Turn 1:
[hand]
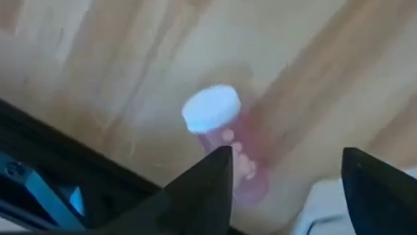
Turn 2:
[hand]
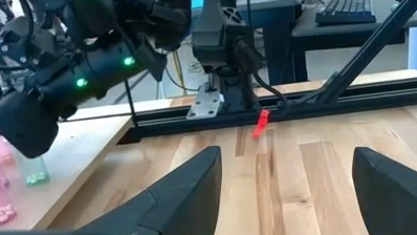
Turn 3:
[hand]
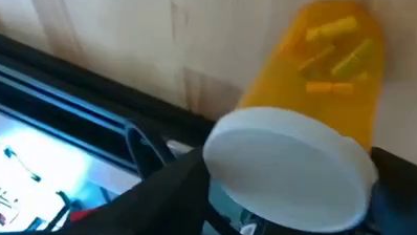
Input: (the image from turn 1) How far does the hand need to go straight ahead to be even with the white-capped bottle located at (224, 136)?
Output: 7.8 cm
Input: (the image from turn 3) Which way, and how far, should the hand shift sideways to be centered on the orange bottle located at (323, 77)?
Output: Right by 0.9 cm
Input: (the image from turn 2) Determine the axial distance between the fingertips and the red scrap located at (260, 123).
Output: 39.2 cm
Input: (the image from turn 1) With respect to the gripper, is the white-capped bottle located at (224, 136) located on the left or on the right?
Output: Left
